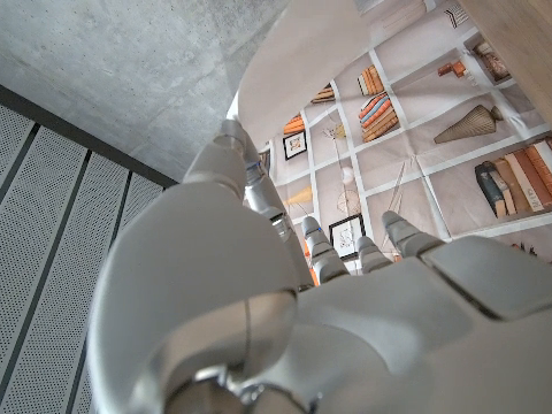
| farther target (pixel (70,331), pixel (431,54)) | pixel (70,331) |
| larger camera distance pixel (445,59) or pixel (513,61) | pixel (445,59) |
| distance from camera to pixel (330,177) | 77.3 cm |
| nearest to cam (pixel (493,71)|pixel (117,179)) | pixel (493,71) |
